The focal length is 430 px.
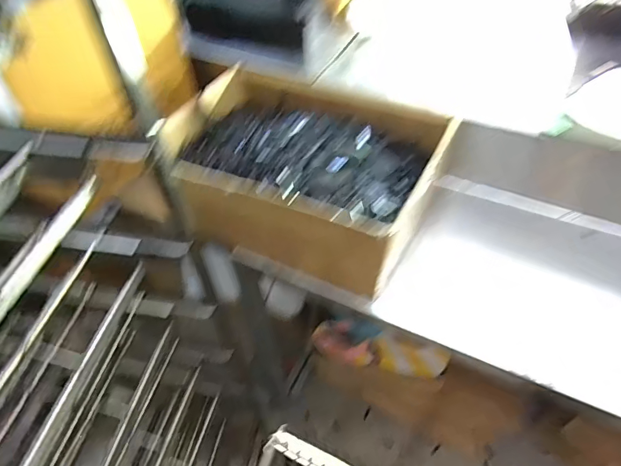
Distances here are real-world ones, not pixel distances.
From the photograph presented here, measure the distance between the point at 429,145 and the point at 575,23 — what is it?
386 millimetres

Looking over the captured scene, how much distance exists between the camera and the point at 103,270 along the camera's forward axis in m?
0.699

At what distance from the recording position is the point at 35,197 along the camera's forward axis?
626 mm

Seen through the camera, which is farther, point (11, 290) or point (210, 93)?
point (210, 93)

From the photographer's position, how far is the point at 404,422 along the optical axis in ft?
3.773

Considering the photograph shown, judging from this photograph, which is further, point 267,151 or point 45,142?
point 267,151

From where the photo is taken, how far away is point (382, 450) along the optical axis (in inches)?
46.09

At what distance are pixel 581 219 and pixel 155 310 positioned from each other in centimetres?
68.3

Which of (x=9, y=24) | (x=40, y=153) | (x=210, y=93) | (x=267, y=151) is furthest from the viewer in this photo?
(x=210, y=93)

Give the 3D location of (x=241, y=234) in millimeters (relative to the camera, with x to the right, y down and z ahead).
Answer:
(-104, 3, 653)

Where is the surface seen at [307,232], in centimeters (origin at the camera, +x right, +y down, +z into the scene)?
(-0.4, 0.0, 57.9)

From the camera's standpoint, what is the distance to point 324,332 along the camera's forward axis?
0.947 m

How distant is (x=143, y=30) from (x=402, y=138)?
469 millimetres

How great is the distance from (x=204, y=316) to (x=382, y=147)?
0.387 metres

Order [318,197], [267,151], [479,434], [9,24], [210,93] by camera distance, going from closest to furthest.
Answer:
1. [9,24]
2. [318,197]
3. [267,151]
4. [210,93]
5. [479,434]

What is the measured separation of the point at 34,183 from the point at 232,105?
0.339 meters

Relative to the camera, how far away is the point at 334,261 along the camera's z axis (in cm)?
59.4

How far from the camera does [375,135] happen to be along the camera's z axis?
71.0 cm

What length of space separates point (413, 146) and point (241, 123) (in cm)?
29.0

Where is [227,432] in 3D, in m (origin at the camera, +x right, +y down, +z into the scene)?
(-0.200, 0.480, 1.035)

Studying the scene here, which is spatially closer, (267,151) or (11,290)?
(11,290)

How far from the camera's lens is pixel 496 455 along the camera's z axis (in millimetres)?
1125

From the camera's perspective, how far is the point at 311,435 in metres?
1.189
